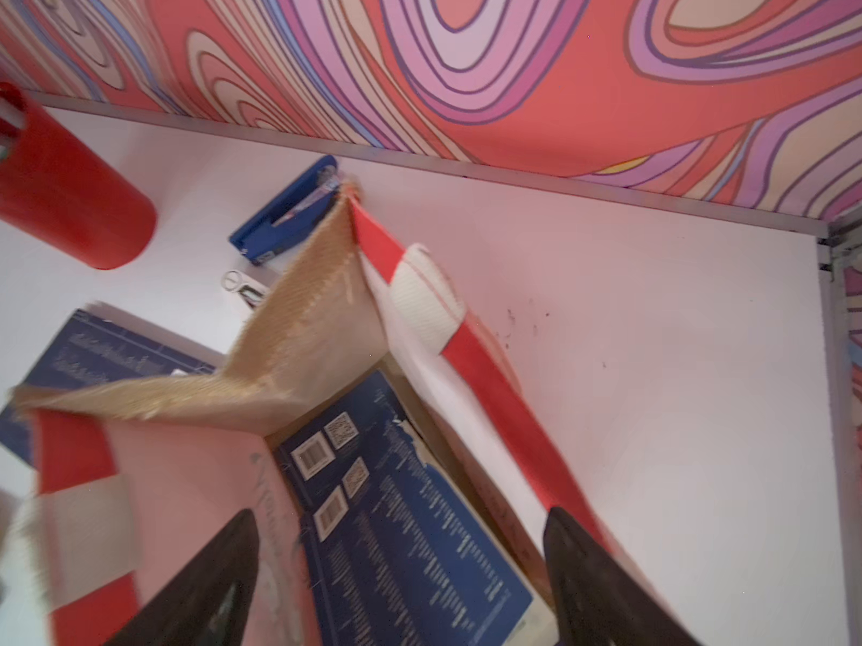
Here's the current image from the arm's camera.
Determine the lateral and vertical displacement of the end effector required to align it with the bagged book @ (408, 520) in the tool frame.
right: 0.1 inches, then down: 5.6 inches

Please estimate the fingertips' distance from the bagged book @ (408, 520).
7.0 inches

